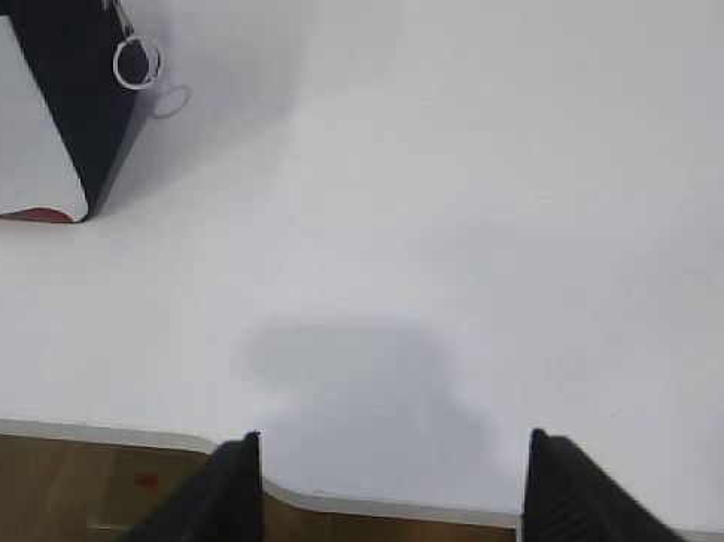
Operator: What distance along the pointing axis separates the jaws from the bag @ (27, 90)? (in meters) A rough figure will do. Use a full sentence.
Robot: Looking down the gripper's axis, the fingertips are behind the bag @ (27, 90) by 0.26 m.
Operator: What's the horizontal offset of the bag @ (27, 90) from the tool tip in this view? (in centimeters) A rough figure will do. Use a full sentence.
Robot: Relative to the jaws, the side-to-side position of the bag @ (27, 90) is 16 cm left.
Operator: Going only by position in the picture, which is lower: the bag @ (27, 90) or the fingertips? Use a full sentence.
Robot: The fingertips are lower in the picture.
